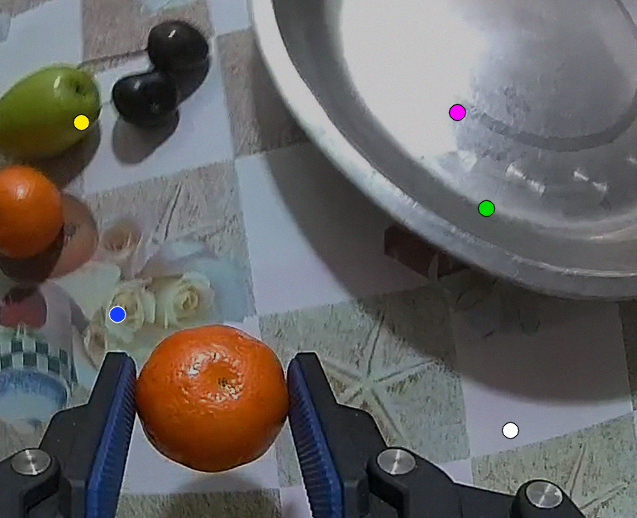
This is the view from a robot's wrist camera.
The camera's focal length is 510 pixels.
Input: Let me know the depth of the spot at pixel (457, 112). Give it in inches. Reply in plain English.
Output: The image puts the spot at pixel (457, 112) at a depth of 7.3in.
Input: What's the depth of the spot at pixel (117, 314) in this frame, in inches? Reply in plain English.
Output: From the viewpoint of this photo, the spot at pixel (117, 314) is 7.2in away.
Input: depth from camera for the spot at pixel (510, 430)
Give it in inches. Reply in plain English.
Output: Seen from the camera, the spot at pixel (510, 430) lies at a depth of 6.3in.
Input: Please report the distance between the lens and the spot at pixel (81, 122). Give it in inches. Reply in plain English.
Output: The distance between the lens and the spot at pixel (81, 122) is 7.1in.
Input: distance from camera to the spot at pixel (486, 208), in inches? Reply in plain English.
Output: The spot at pixel (486, 208) lies at roughly 6.9in from the camera.
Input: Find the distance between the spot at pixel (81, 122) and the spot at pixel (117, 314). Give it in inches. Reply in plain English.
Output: The vector from the spot at pixel (81, 122) to the spot at pixel (117, 314) has a length of 3.1in.
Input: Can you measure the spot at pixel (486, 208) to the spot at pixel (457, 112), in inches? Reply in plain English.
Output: The spot at pixel (457, 112) lies at a distance from the spot at pixel (486, 208) of about 1.6in.
